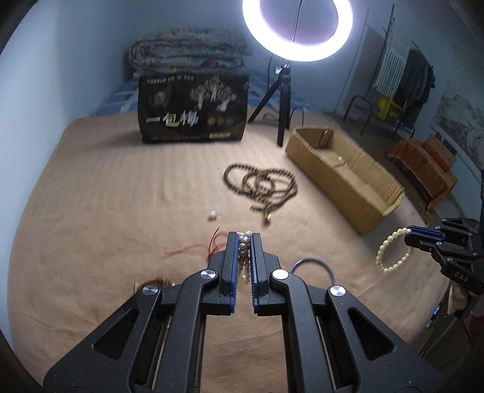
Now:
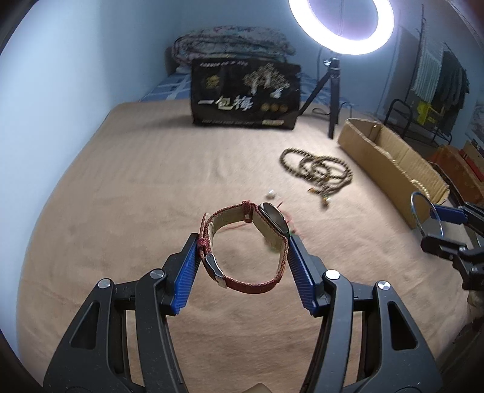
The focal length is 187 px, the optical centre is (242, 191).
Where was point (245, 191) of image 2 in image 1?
[188, 214]
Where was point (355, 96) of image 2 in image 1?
[314, 94]
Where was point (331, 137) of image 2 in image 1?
[280, 144]
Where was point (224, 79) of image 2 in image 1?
[171, 95]
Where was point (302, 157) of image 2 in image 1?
[245, 172]
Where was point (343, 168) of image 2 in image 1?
[289, 180]
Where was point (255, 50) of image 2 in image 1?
[212, 53]
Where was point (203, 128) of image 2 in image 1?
[152, 145]
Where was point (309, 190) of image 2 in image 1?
[251, 208]
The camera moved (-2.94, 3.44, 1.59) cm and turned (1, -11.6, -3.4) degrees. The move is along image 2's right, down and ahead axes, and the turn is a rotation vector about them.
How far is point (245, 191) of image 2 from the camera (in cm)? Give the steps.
In image 1: (188, 214)
Lens distortion: small
With the camera's turn undone = (188, 214) rotated by (-1, 11.6, 3.4) degrees = (226, 214)
Disparity in y = 214 - 191 = 23 px
Pixels from centre = 214 - 191 = 23 px
Depth = (focal length × move down - pixels from centre × move ahead) / disparity = (187 × 3.44 - 23 × 1.59) / 23 = (643.28 - 36.57) / 23 = 606.71 / 23 = 26.4 cm
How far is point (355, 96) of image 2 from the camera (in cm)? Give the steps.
In image 1: (314, 94)
Lens distortion: too large to triangulate
Depth by eye ≈ 160.4 cm
